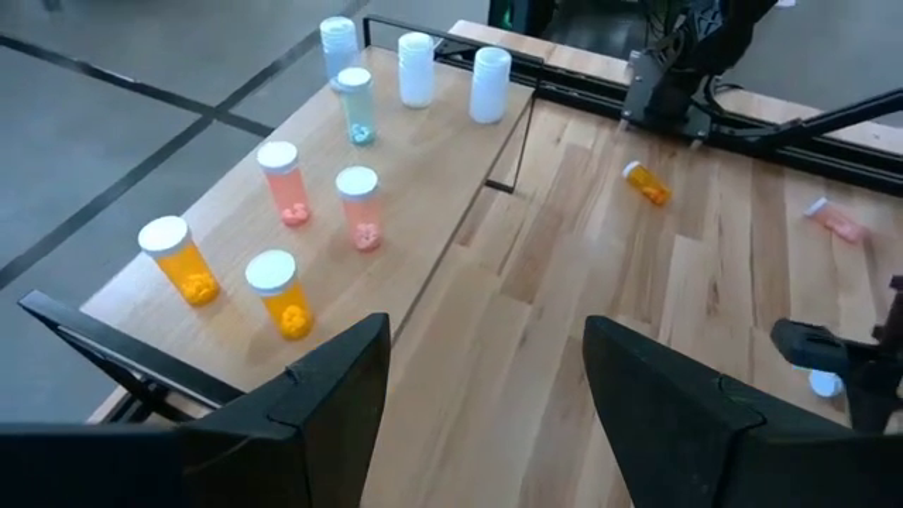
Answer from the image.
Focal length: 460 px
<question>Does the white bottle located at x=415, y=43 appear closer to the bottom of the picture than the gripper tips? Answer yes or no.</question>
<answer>No</answer>
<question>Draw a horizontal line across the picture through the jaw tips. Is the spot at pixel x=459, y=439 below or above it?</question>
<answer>Below</answer>
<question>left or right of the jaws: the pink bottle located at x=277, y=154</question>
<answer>Left</answer>
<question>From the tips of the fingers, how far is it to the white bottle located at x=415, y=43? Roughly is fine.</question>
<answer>0.37 metres</answer>
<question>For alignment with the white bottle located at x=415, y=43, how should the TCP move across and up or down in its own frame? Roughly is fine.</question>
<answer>0.05 metres left, then 0.10 metres up</answer>
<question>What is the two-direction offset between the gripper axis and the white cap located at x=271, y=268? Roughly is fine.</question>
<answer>0.11 metres left, then 0.04 metres down</answer>
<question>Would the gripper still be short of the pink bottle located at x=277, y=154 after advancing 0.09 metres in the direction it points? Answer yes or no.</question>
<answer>Yes</answer>
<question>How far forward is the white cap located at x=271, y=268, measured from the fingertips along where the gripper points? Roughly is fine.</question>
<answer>0.14 metres</answer>
